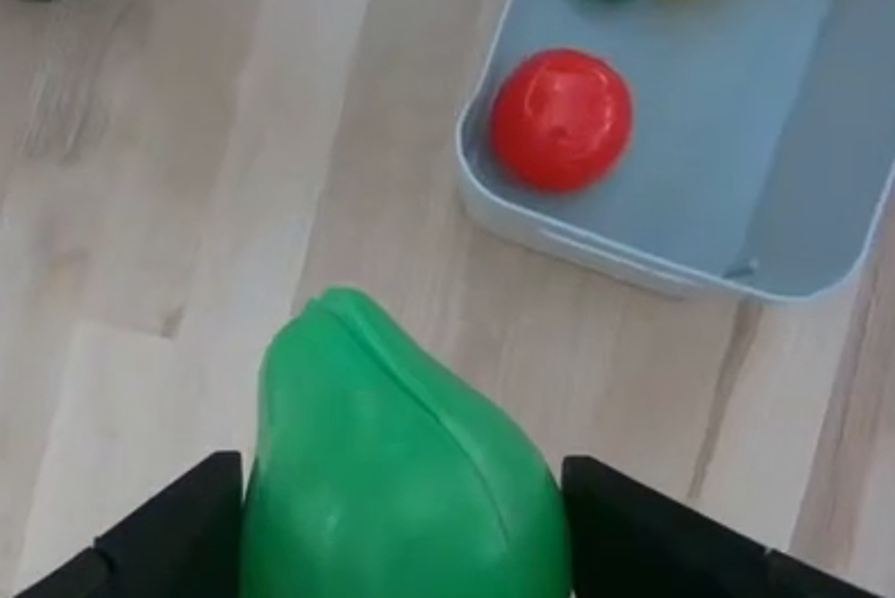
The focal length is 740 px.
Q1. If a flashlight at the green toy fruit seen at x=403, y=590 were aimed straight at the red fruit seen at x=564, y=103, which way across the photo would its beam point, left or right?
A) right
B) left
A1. A) right

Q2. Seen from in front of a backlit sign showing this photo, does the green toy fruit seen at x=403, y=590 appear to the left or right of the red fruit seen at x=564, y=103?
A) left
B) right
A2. A) left

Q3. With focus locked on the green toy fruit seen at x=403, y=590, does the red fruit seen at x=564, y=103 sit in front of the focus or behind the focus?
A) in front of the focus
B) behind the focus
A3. B) behind the focus

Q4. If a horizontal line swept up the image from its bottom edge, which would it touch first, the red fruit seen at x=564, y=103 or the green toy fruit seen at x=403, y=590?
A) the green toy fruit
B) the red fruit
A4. A) the green toy fruit

